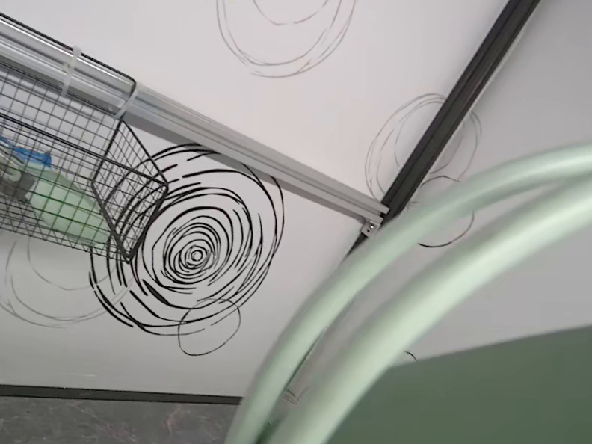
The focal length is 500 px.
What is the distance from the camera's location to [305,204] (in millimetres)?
834

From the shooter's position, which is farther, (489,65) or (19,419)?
(489,65)

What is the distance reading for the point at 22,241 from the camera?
1.950 feet

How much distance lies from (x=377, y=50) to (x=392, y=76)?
0.057m

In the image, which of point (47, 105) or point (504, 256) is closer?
point (504, 256)

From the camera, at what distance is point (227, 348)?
0.893 metres

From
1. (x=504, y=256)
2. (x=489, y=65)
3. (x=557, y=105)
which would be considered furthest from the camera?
(x=489, y=65)

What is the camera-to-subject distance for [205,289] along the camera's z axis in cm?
80.2

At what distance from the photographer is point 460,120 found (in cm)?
89.6

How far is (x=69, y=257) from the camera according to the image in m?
0.640

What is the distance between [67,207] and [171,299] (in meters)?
0.388

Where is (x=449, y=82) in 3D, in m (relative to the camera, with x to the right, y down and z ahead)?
(0.243, -0.210, 0.883)

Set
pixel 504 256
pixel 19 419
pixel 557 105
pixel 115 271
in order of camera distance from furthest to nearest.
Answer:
pixel 557 105 > pixel 115 271 > pixel 19 419 > pixel 504 256

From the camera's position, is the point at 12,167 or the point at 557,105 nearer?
the point at 12,167

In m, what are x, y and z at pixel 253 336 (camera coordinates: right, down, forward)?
(-0.084, 0.201, 0.918)

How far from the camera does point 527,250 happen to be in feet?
0.234

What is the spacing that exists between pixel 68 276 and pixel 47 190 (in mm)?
302

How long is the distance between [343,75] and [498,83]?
0.284 metres

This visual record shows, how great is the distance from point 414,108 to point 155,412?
622mm

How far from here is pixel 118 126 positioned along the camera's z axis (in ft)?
1.800

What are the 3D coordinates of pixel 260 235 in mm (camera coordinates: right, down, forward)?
(-63, 22, 815)

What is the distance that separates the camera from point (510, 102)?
33.66 inches

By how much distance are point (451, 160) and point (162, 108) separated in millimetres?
519
